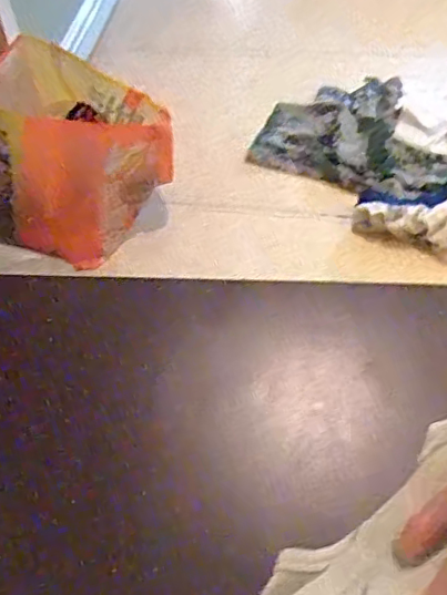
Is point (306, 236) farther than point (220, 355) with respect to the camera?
Yes

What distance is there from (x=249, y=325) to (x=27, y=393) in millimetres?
193

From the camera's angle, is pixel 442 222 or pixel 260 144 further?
pixel 260 144

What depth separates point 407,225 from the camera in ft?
3.56

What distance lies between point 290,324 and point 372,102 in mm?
868

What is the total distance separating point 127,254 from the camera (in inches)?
45.20

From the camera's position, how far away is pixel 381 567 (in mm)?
389

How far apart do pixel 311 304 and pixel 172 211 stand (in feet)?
2.27

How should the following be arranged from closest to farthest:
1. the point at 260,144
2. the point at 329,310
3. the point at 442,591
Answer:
1. the point at 442,591
2. the point at 329,310
3. the point at 260,144

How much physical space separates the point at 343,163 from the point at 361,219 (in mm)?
144

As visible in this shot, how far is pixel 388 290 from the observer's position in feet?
1.74

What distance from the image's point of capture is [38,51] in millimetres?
1034

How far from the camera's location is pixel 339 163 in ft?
4.02

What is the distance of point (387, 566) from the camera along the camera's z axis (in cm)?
39.0

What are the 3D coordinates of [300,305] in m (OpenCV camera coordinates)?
(0.064, 0.006, 0.539)

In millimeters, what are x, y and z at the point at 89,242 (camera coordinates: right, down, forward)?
(-237, -98, 1118)

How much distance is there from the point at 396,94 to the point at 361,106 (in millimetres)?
77

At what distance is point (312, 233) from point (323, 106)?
1.019 ft

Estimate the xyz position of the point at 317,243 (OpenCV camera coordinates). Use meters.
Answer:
(0.169, -0.098, 1.142)

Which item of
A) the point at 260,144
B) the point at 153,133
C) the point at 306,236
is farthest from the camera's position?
the point at 260,144

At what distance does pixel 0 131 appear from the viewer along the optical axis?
997 millimetres

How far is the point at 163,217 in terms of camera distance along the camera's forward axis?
1.17 m

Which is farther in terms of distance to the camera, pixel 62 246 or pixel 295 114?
pixel 295 114
